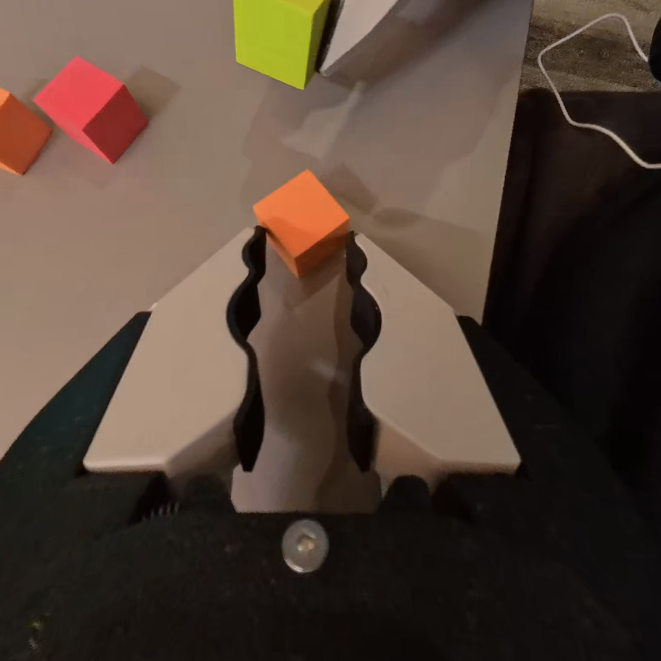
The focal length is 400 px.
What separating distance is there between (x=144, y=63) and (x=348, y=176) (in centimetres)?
11.3

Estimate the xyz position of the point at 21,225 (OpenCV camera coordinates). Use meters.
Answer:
(-0.130, -0.046, 0.157)

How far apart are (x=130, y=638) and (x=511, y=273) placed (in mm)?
216

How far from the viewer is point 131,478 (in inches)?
2.53

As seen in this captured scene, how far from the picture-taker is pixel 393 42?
17.3 cm

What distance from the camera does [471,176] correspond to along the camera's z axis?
0.548 feet

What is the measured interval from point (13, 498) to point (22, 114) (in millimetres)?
161

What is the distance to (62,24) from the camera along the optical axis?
0.167 metres

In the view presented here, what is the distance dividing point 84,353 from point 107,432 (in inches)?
4.00

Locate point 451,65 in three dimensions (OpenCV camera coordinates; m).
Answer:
(0.057, -0.127, 0.173)

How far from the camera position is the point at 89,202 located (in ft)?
0.521

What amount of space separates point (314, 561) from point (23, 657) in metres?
0.032

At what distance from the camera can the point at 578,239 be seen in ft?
0.674

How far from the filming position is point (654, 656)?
0.171 feet

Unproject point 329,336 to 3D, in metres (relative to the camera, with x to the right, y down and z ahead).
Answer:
(-0.001, 0.000, 0.157)

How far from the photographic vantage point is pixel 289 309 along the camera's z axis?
158mm

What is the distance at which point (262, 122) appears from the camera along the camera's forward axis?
16.6 cm
